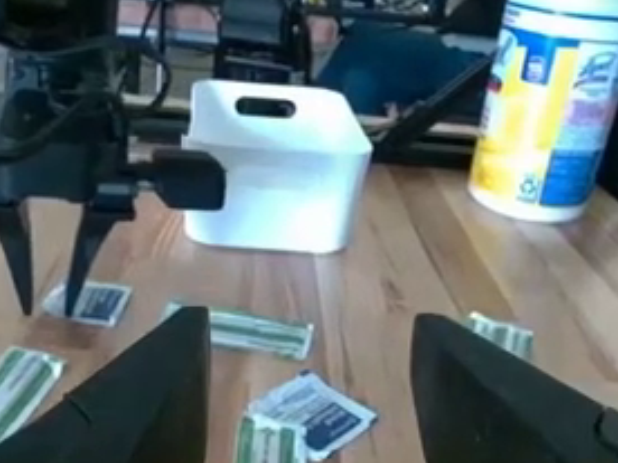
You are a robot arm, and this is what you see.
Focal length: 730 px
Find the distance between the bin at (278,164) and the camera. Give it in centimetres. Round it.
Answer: ~51 centimetres
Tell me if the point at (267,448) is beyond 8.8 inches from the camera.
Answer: yes
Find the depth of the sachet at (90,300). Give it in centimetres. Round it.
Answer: ~45 centimetres
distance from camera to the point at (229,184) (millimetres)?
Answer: ~516 millimetres
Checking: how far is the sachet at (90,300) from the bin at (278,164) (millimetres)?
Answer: ~160 millimetres
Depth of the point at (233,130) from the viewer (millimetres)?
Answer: ~628 millimetres
